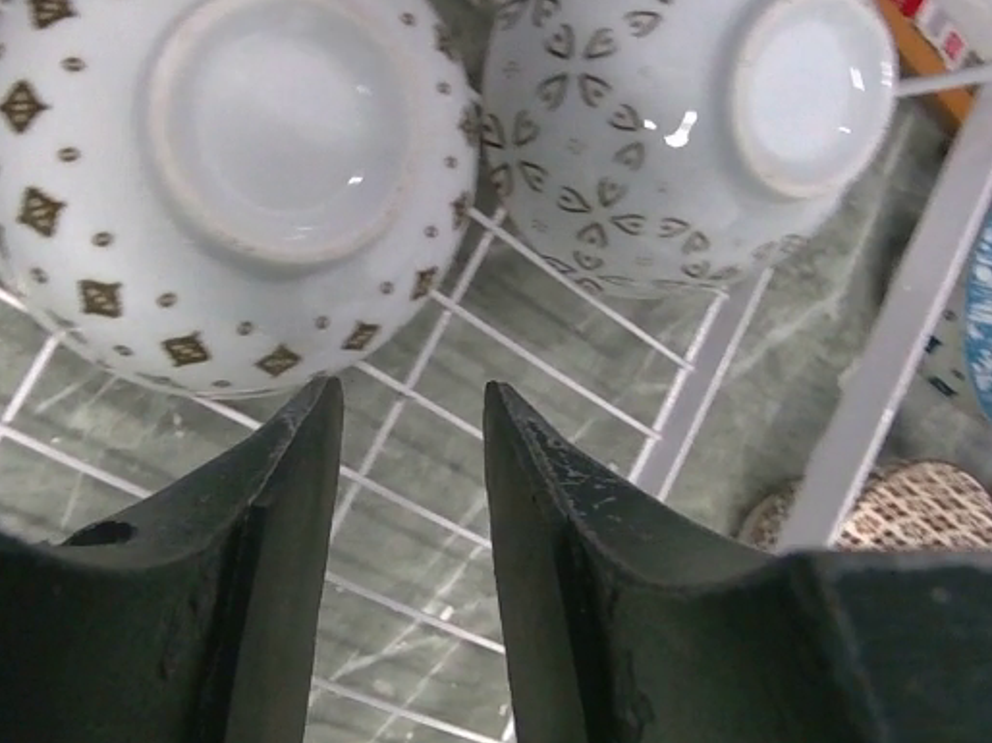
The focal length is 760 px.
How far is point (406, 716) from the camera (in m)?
0.266
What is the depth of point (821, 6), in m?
0.170
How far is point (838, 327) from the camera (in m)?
0.336
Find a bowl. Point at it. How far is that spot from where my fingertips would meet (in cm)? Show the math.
Where the fingertips would meet: at (425, 405), depth ≈ 14.9 cm
Bowl: at (217, 145), depth ≈ 12.7 cm
Forward = object depth - fingertip depth = 12.7 - 14.9 = -2.2 cm
Right of the fingertips ≈ -3.5 cm
Down from the fingertips ≈ -4.7 cm
Distance = sqrt(forward^2 + right^2 + down^2) = sqrt((-2.2)^2 + (-3.5)^2 + (-4.7)^2) = 6.3 cm
